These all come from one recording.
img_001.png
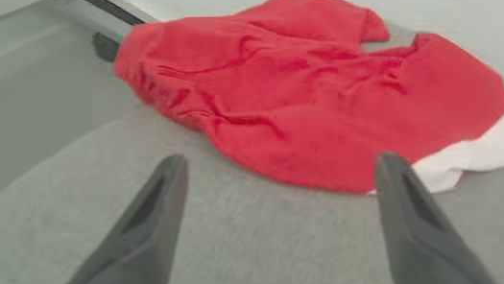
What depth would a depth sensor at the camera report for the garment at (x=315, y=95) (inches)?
13.3 inches.
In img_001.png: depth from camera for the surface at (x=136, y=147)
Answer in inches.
12.2 inches.
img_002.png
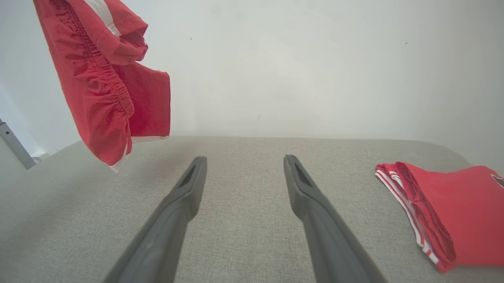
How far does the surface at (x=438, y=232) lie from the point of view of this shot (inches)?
8.5 inches.
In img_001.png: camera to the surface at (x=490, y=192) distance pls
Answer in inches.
12.4 inches.
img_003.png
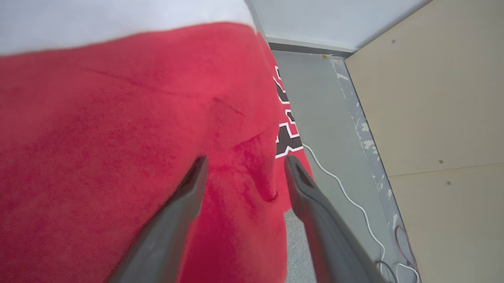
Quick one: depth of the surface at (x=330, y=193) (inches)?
25.7 inches.
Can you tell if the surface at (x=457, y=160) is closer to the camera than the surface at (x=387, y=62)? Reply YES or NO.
YES.
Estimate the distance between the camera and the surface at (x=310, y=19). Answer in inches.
23.4 inches.
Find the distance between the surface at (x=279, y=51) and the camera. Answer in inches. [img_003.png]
28.3 inches.
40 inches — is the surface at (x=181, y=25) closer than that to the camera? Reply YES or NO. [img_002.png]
YES.
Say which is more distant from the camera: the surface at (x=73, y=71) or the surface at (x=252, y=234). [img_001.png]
The surface at (x=73, y=71).
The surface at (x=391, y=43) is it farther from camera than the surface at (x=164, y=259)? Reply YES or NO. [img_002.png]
YES.
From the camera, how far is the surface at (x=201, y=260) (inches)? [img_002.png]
9.3 inches.
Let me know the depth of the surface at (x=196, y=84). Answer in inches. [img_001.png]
12.6 inches.
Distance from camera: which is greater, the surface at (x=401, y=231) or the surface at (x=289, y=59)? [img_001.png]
The surface at (x=289, y=59).
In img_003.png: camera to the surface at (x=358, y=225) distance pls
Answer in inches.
27.0 inches.
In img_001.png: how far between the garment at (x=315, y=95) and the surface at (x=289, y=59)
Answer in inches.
1.6 inches.
